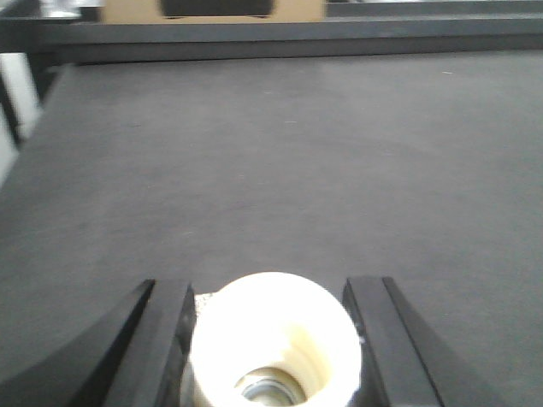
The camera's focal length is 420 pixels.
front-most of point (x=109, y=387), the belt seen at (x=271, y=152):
Point (x=109, y=387)
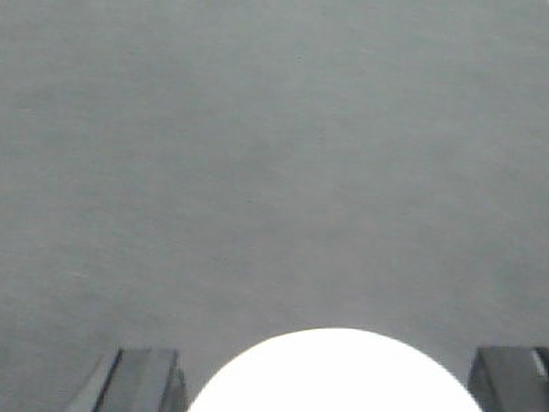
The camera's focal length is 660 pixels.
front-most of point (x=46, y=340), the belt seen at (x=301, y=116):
Point (x=46, y=340)
